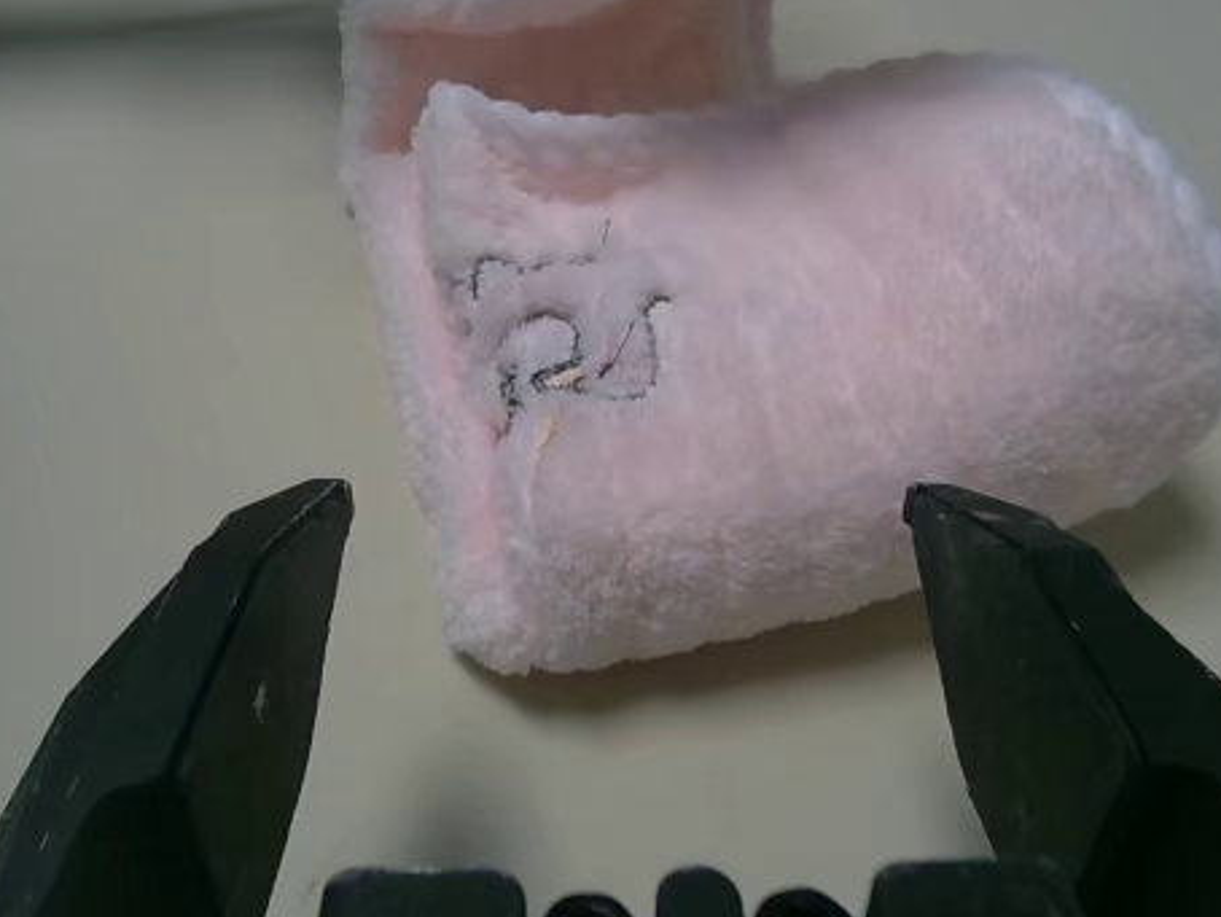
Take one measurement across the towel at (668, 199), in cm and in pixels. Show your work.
Actual size ≈ 14.1 cm
Edge pixels: (369, 268), (1106, 100)
Size in pixels = √((1106 - 369)² + (268 - 100)²) = 756 px
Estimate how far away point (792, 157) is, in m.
0.19
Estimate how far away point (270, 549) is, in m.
0.10
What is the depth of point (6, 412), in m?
0.21
